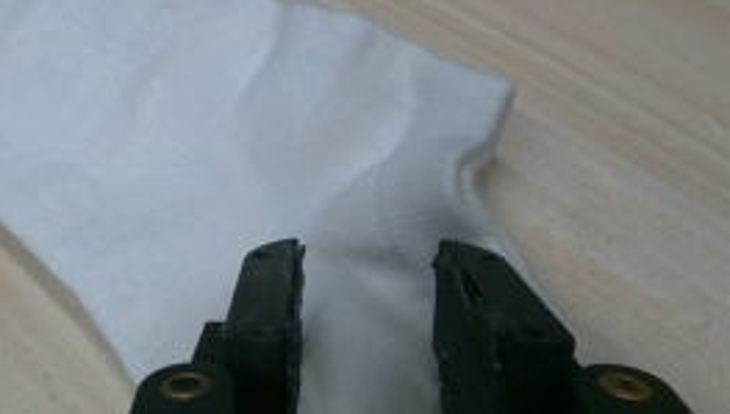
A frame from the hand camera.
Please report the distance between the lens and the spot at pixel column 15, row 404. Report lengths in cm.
11.7cm
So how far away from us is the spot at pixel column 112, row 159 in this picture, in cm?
12.6cm
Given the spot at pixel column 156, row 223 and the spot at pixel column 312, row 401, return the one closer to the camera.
the spot at pixel column 312, row 401
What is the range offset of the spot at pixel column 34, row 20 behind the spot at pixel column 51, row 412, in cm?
2.7cm
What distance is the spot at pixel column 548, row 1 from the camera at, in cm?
14.6cm
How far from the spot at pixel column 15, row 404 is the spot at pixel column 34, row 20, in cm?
9.0cm
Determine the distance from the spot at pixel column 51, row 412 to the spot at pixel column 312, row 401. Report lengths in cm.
6.2cm
